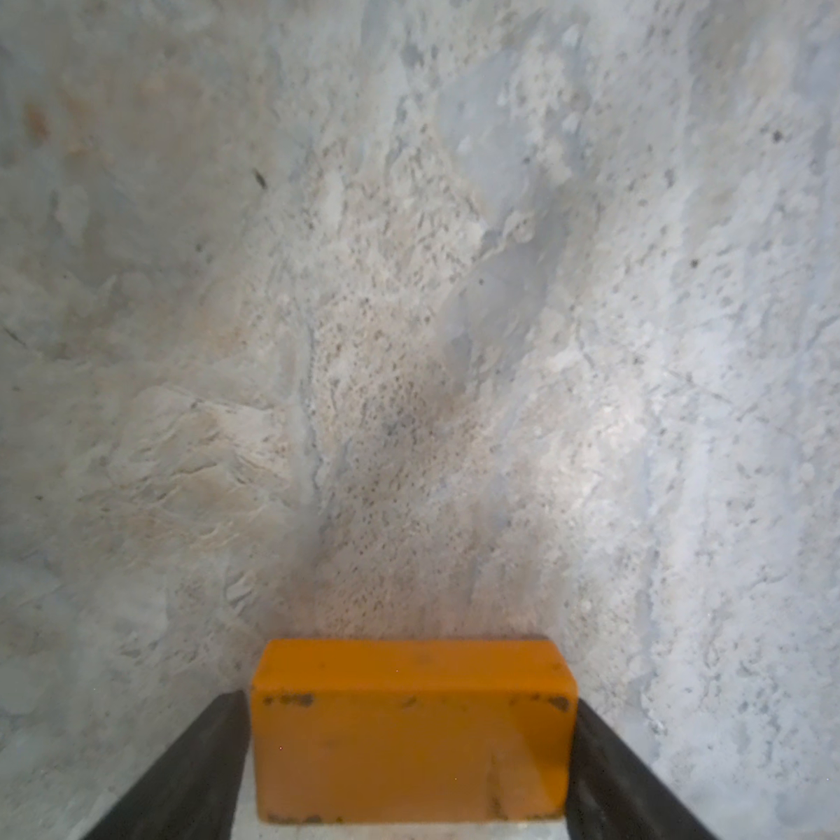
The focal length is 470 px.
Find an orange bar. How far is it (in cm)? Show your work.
Pixel: (393, 730)
Edge pixels: (253, 731), (572, 731)
Size in the image = 572 − 253 = 319 px
Physical size ≈ 5.6 cm
Depth = focal length × physical size ÷ size in the image = 470 × 5.6 ÷ 319 = 8.3 cm
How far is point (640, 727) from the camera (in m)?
0.101
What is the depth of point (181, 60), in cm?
7.3
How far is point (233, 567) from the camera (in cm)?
9.1
